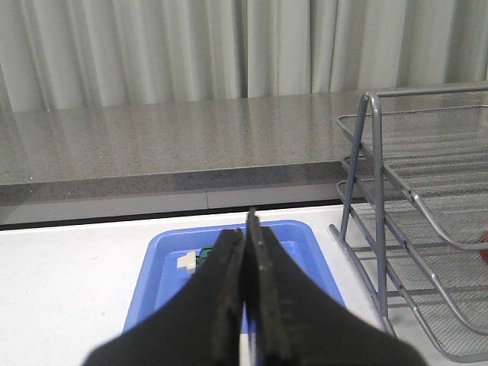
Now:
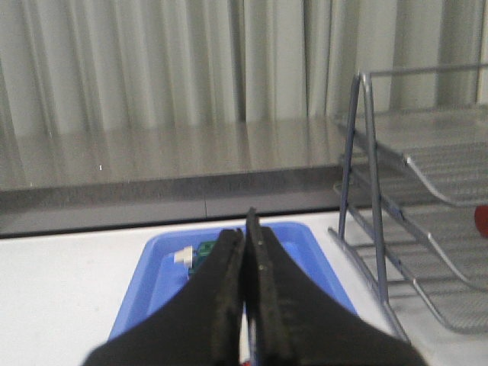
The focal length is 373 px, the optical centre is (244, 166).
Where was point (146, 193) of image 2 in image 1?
[148, 186]
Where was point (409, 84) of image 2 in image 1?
[417, 64]
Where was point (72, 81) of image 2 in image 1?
[68, 55]
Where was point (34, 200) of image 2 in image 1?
[35, 193]
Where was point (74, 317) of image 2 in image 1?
[80, 323]
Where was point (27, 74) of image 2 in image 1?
[22, 48]
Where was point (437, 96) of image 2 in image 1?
[445, 74]
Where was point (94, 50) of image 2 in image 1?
[90, 23]
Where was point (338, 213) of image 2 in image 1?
[339, 208]
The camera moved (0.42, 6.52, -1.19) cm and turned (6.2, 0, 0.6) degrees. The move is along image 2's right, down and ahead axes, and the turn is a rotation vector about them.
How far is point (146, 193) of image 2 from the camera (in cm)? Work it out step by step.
Same point in image 1: (148, 186)
Lens distortion: small
Corrected for the turn = (148, 186) rotated by (-6.2, 0, -0.6) degrees = (147, 228)
Shift in y = 228 - 193 = 35 px
Pixels from centre = 228 - 166 = 62 px
Depth = (focal length * move down - pixels from centre * move ahead) / shift = (373 * 6.52 - 62 * (-1.19)) / 35 = (2431.96 - (-73.78)) / 35 = 2505.74 / 35 = 71.6 cm
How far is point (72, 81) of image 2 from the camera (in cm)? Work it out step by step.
Same point in image 1: (68, 55)
Lens distortion: small
Corrected for the turn = (68, 55) rotated by (-6.2, 0, -0.6) degrees = (72, 100)
Shift in y = 100 - 81 = 19 px
Pixels from centre = 100 - 166 = -66 px
Depth = (focal length * move down - pixels from centre * move ahead) / shift = (373 * 6.52 - (-66) * (-1.19)) / 19 = (2431.96 - 78.54) / 19 = 2353.42 / 19 = 123.9 cm
